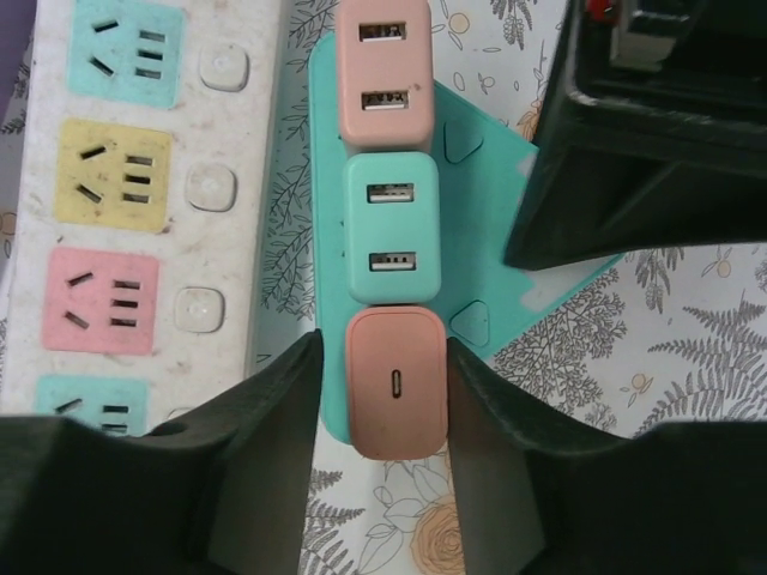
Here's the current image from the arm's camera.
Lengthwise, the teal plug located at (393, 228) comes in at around 0.040 m.
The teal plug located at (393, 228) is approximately 0.026 m in width.
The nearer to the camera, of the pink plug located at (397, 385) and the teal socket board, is the pink plug.
